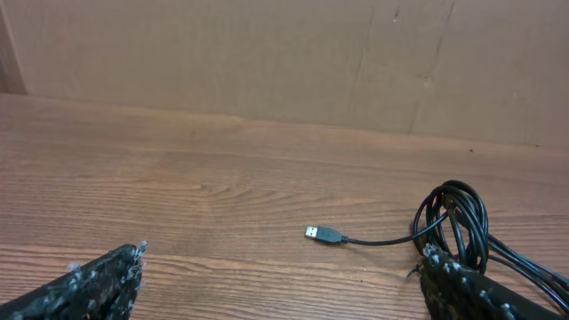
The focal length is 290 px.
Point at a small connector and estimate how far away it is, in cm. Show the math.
Pixel: (326, 236)
Edges: (306, 230), (345, 240)
Apparent span = √((345 − 306)² + (240 − 230)²) = 40 px
Actual span ≈ 4.6 cm
Distance from the camera = focal length × actual span / apparent span = 290 × 4.6 / 40 = 33.4 cm
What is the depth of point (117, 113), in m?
0.569
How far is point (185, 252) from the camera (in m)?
0.298
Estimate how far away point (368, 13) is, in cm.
52.3
